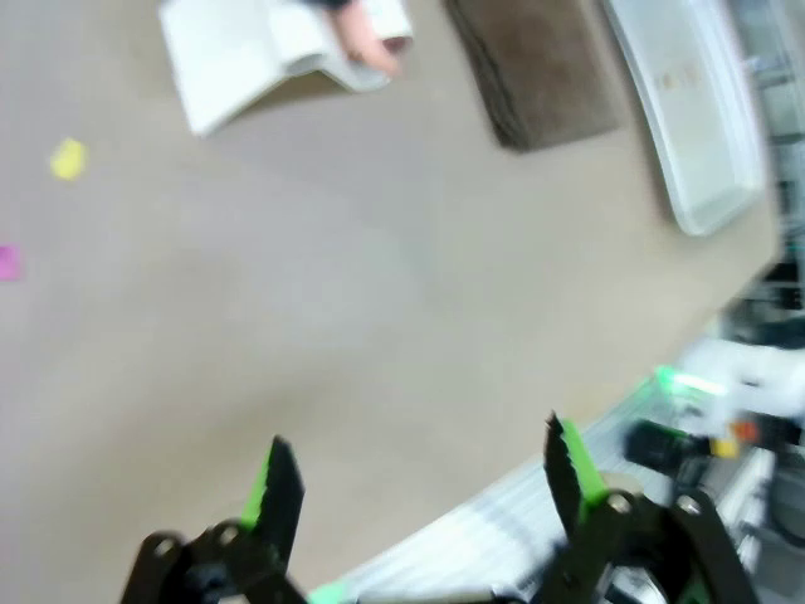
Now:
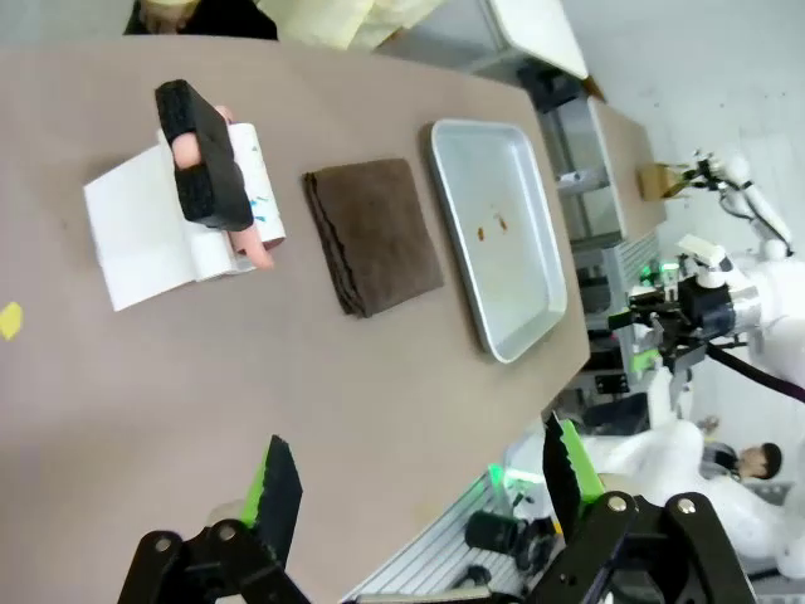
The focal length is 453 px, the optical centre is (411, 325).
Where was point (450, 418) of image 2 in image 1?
[628, 296]
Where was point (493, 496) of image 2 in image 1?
[659, 403]
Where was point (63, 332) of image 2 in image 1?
[133, 164]
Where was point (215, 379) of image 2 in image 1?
[327, 215]
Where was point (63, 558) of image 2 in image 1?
[121, 431]
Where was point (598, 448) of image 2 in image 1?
[781, 363]
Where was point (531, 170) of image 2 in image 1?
[715, 25]
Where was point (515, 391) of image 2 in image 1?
[702, 277]
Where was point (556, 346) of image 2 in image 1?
[748, 233]
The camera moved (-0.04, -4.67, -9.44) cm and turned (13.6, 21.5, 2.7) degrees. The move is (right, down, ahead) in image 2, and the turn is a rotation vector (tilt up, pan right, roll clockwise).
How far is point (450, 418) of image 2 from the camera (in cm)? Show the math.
Match in image 1: (628, 296)
Lens distortion: too large to triangulate
Depth by eye ≈ 58.1 cm
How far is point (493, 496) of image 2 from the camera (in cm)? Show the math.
Match in image 1: (659, 403)
Lens distortion: too large to triangulate
Depth by eye ≈ 87.8 cm
